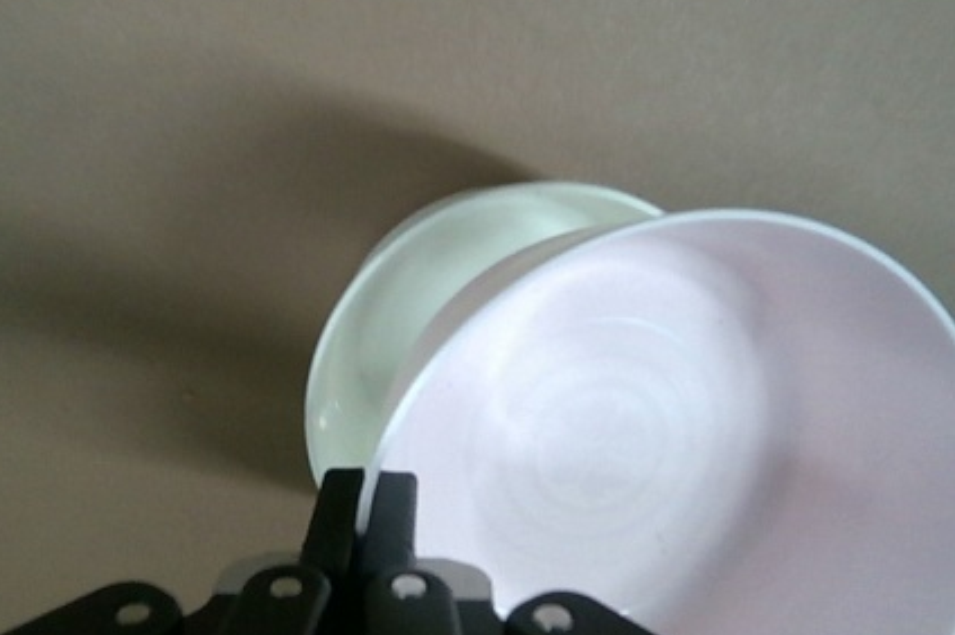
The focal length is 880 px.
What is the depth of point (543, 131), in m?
0.251
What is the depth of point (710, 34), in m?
0.251
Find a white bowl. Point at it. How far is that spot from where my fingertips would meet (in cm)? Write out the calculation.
Where the fingertips would meet: pixel (368, 558), depth ≈ 16.4 cm
White bowl: pixel (453, 239), depth ≈ 24.1 cm
Ahead = object depth - fingertip depth = 24.1 - 16.4 = 7.7 cm
Right of the fingertips ≈ 1.9 cm
Down from the fingertips ≈ -5.9 cm
Distance = √(ahead² + right² + down²) = √(7.7² + 1.9² + (-5.9)²) = 9.9 cm
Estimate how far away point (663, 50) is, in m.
0.250
